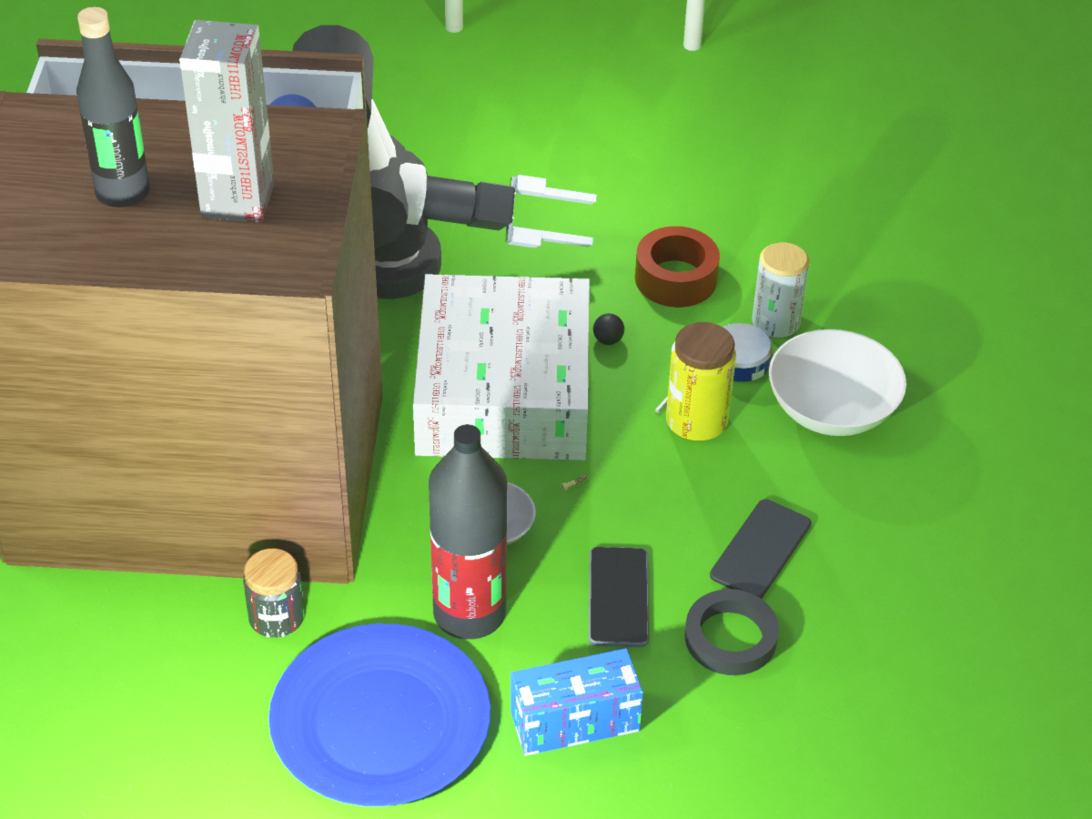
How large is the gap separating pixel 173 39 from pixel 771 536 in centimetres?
133.4

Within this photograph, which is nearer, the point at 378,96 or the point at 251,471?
the point at 251,471

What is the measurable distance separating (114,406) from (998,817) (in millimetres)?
1084

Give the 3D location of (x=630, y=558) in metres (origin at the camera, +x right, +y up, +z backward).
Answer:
(0.103, -0.182, -2.513)

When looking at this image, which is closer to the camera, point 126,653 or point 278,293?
point 278,293

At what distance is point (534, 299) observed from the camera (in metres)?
2.700

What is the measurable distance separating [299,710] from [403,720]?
4.69 inches

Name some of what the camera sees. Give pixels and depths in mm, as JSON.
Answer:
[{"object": "ball", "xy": [609, 328], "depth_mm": 2750}, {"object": "box", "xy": [227, 120], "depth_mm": 2123}]

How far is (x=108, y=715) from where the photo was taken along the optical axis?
2350 mm

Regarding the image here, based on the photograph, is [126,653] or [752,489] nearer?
[126,653]

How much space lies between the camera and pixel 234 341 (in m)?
2.197

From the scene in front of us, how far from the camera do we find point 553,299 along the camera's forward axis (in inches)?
106.34

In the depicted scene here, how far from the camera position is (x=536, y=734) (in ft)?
7.537

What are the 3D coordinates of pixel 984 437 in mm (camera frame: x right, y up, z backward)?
(572, -36, -2675)

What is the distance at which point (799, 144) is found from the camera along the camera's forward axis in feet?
10.117

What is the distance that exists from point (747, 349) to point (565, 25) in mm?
802

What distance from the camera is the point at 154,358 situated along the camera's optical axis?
2.223 meters

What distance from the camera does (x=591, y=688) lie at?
229.4cm
